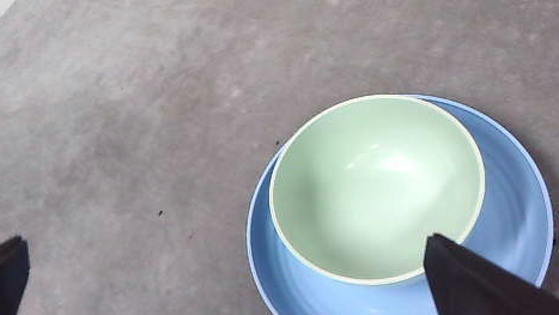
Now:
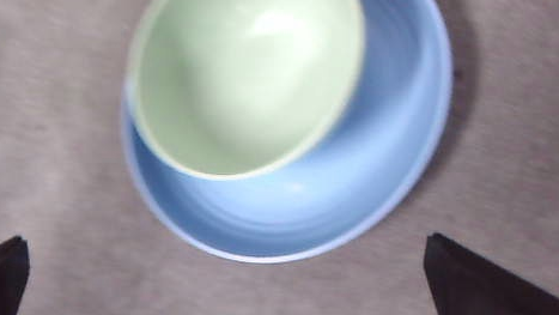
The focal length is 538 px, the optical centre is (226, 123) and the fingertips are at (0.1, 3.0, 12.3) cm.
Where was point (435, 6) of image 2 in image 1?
[542, 180]
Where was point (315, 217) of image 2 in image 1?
out of view
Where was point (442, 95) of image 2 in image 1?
[547, 255]
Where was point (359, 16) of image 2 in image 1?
[483, 171]
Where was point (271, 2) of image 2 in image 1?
[398, 148]
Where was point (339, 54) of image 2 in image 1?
[451, 203]
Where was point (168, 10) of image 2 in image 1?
[306, 134]
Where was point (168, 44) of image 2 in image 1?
[300, 161]
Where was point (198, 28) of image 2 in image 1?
[327, 154]
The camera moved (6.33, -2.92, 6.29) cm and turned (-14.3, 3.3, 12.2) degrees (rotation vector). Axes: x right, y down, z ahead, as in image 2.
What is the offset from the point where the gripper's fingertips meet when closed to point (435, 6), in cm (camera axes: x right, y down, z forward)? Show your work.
In image 1: (542, 180)
Lens distortion: small
Without the rotation = (542, 180) rotated by (14.3, -3.3, -12.2) degrees = (498, -18)
Disparity in x = 498 - 435 = 63 px
Pixels from centre = 498 - 226 = 272 px
Depth = (focal length * move right - pixels from centre * move ahead) / disparity = (538 * 6.33 - 272 * 6.29) / 63 = (3405.54 - 1710.88) / 63 = 1694.66 / 63 = 26.9 cm
Right of the camera = (x - centre x) * depth / focal length = (435 - 226) * 26.9 / 538 = 10.4 cm
Down from the camera = (y - centre y) * depth / focal length = (6 - 123) * 26.9 / 538 = -5.8 cm
Offset = (right, down, depth) - fingertips = (10.4, -5.8, 26.9) - (0.1, 3.0, 12.3) = (10.3, -8.8, 14.6) cm
Would closing now pinch that exact spot? no
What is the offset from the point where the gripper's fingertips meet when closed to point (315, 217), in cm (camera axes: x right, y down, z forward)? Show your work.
In image 1: out of view, so can't triangulate
Estimated depth ≈ 30.1 cm
Right of the camera = (x - centre x) * depth / focal length = (315 - 226) * 30.1 / 538 = 5.0 cm
Down from the camera = (y - centre y) * depth / focal length = (217 - 123) * 30.1 / 538 = 5.3 cm
Offset = (right, down, depth) - fingertips = (5.0, 5.3, 30.1) - (0.1, 3.0, 12.3) = (4.9, 2.3, 17.8) cm
Would closing now pinch that exact spot? no
